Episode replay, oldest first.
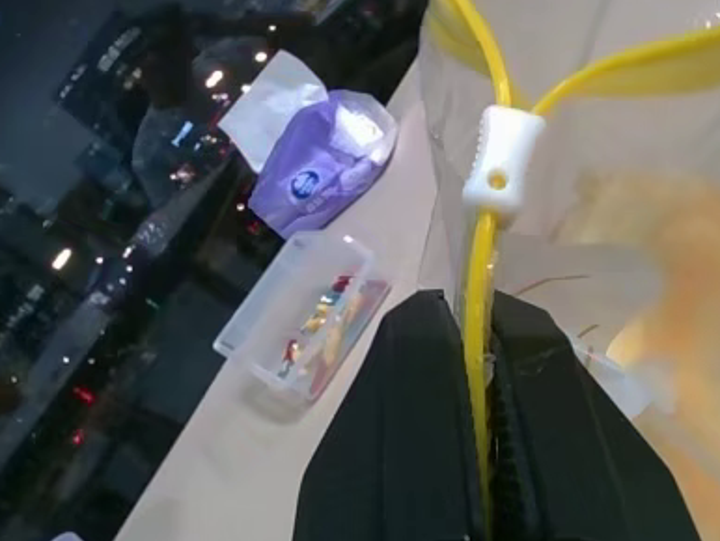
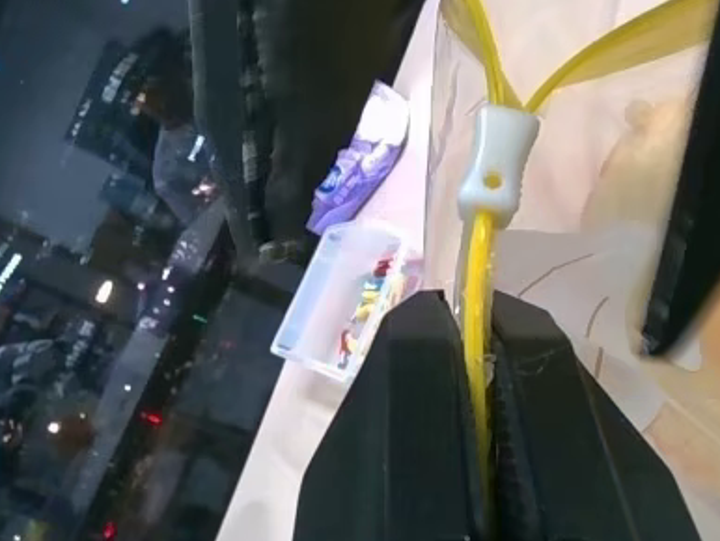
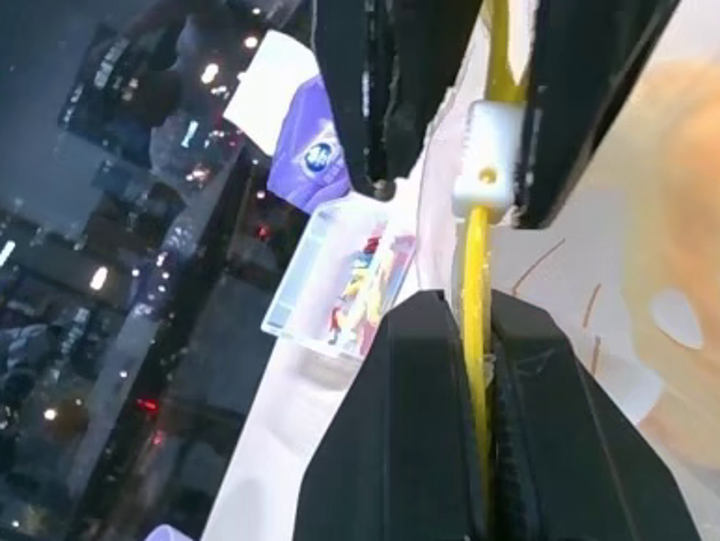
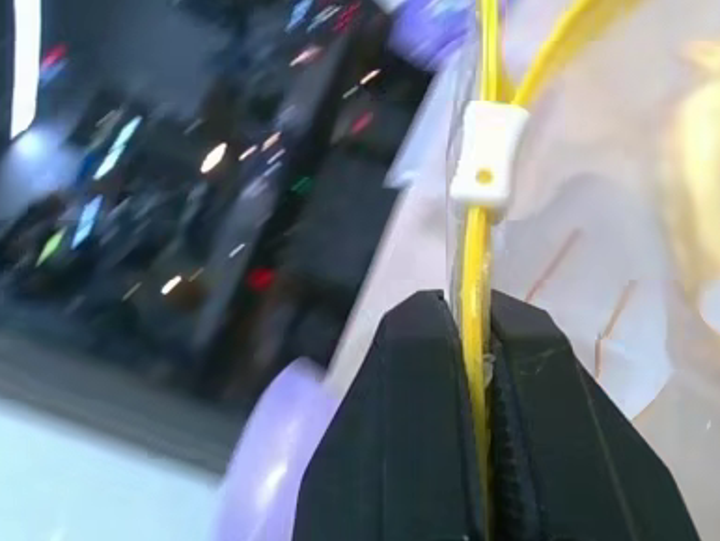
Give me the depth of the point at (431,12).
roughly 562 mm

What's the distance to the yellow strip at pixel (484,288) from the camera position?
roughly 80 mm

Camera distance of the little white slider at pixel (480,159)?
roughly 83 mm

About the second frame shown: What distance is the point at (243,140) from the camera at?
roughly 81 mm

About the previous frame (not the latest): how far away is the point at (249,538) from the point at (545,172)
roughly 441 mm

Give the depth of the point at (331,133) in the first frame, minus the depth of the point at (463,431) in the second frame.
531 mm

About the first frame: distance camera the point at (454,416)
roughly 67 mm

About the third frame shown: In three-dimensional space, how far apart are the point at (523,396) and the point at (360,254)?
roughly 429 mm

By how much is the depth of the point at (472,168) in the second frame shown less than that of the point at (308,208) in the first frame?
539 mm

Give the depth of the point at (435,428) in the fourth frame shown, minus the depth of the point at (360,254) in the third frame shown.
-431 mm

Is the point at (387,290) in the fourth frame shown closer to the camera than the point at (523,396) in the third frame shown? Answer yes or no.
no

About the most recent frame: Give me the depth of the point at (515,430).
roughly 67 mm

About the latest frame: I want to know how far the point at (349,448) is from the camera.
roughly 67 mm

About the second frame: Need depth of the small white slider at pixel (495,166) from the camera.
roughly 81 mm

